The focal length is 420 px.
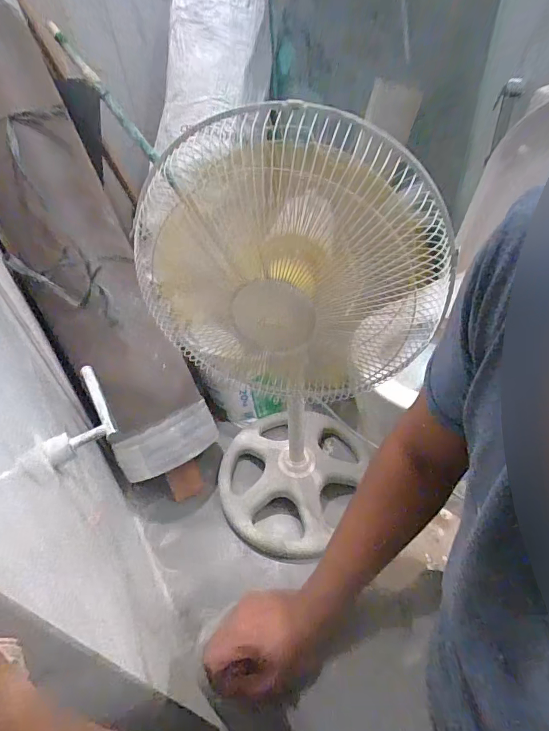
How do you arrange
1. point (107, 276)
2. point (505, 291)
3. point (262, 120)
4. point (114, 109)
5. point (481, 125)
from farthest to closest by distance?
point (481, 125)
point (114, 109)
point (107, 276)
point (262, 120)
point (505, 291)

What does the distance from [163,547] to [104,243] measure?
749mm

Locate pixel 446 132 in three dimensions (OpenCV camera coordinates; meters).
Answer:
(0.484, -0.657, 1.184)

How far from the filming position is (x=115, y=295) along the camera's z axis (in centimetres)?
94.8

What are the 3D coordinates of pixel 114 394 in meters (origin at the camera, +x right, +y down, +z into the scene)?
(-0.383, 0.069, 1.006)

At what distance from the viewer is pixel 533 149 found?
886 millimetres

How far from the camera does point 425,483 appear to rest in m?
0.481

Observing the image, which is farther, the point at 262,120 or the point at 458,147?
the point at 458,147

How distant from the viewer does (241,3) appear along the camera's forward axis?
1.118 meters

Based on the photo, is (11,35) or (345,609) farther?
(11,35)

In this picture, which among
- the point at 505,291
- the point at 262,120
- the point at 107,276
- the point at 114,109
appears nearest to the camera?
the point at 505,291

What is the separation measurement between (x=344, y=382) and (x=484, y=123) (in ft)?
3.292

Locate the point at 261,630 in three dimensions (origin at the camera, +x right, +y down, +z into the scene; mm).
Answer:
(-14, 286, 452)

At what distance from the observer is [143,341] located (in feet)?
3.262

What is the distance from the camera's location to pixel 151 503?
104.2 cm

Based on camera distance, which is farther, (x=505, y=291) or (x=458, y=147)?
(x=458, y=147)

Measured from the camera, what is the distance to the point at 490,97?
1140mm

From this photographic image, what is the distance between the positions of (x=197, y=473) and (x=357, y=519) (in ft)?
2.124

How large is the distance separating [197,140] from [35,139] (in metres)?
0.642

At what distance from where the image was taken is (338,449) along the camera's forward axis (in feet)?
3.960

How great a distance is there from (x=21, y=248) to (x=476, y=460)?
1021 mm

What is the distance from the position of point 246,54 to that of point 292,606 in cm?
145.7

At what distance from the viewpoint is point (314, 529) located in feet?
3.326
